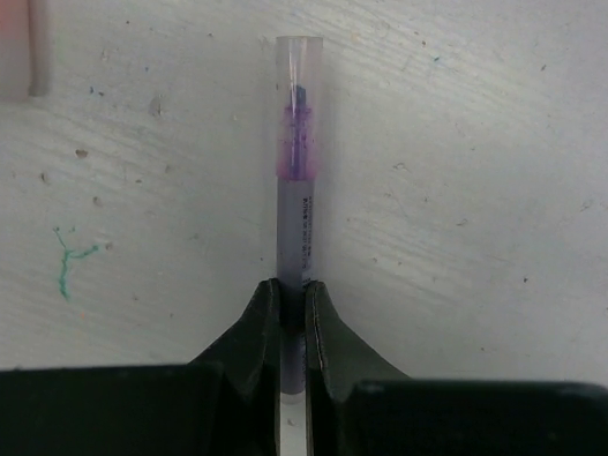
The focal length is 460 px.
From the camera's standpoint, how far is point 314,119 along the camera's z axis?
0.456 feet

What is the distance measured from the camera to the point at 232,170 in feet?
0.477

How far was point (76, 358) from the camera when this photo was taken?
0.165m

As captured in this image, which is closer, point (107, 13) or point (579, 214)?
point (107, 13)

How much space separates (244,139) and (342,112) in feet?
0.104

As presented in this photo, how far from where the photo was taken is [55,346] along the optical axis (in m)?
0.163

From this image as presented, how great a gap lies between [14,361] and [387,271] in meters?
0.140

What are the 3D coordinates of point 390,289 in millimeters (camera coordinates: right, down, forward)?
(30, 21, 159)

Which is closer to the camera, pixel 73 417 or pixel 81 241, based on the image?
pixel 73 417

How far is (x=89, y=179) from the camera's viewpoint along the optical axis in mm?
145

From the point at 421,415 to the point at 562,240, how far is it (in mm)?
147

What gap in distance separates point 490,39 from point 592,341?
0.377 feet

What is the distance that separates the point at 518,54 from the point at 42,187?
15.6 cm

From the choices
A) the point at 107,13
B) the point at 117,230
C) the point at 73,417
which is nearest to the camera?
the point at 73,417

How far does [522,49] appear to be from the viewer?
0.448 feet

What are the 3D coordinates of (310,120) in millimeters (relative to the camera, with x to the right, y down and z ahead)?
(2, -33, 138)

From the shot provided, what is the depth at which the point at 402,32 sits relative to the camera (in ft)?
0.441

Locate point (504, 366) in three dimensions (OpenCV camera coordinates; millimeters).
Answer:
(75, 52, 170)

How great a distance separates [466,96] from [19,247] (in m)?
0.155

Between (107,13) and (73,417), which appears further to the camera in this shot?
(107,13)

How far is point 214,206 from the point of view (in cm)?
14.9

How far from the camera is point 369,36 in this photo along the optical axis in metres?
0.134

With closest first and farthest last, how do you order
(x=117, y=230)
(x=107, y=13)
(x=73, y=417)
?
(x=73, y=417), (x=107, y=13), (x=117, y=230)
